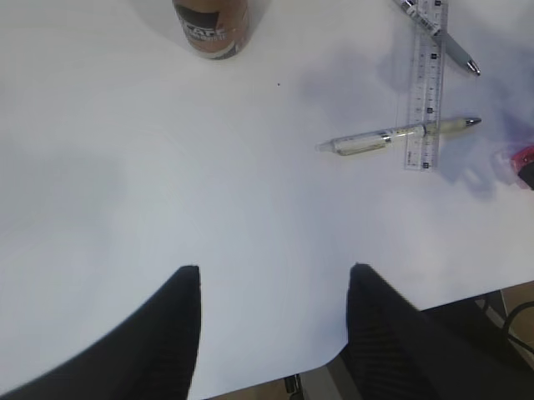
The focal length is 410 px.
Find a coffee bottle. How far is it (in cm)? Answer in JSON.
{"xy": [214, 24], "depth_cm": 30.6}
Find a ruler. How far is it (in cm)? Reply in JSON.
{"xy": [429, 54], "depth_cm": 38.0}
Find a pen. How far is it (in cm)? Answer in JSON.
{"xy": [373, 141], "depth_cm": 37.0}
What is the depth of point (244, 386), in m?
0.362
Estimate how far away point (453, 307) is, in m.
0.400
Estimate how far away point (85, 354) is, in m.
0.075
